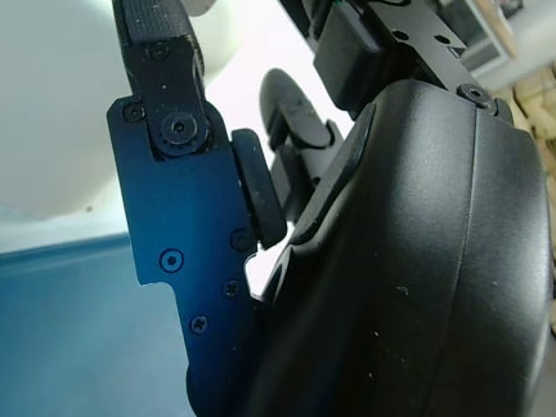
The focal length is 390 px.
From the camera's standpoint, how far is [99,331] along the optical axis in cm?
22.4

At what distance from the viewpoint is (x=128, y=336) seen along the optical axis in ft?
0.769

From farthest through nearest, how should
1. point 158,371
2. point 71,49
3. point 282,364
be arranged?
point 158,371 → point 71,49 → point 282,364

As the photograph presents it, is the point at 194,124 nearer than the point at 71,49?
Yes

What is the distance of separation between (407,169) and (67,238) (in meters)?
0.223

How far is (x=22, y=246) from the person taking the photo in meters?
0.209

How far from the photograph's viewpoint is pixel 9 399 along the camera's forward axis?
18.5 centimetres

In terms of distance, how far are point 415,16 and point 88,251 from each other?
0.214 m

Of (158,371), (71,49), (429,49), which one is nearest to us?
(429,49)

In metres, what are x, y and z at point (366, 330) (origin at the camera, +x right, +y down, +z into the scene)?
(0.012, 0.016, 0.054)

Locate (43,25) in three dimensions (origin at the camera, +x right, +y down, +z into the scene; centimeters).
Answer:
(-7.1, -5.5, 11.2)

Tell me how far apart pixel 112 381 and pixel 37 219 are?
0.099 m

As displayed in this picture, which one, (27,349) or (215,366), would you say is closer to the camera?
(215,366)

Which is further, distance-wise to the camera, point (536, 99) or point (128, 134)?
point (536, 99)

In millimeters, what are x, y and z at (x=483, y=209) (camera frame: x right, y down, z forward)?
(33, 0, 63)

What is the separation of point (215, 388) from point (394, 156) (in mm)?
48

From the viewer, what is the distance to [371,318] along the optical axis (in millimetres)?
54

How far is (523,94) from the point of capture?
260.9cm

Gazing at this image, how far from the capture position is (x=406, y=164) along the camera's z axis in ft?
0.204

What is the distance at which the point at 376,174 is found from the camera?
62 mm

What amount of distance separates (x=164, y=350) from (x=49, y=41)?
0.627 ft

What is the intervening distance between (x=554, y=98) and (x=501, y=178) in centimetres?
311.7

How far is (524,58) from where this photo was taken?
8.900 ft
